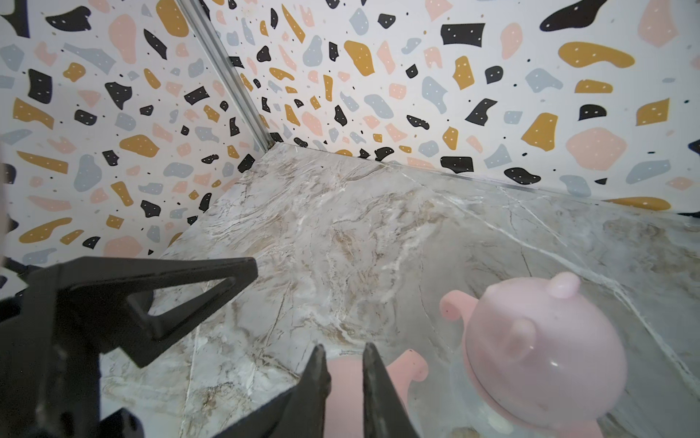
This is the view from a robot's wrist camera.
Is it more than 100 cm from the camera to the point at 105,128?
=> no
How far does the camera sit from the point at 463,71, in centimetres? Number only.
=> 34.4
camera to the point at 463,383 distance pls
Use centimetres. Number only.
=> 25.4
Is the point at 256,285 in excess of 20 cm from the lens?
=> yes
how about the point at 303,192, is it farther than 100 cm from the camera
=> no
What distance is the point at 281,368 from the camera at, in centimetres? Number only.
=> 31.3
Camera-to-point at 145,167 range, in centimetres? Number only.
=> 52.6
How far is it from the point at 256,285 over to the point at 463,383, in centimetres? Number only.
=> 31.4
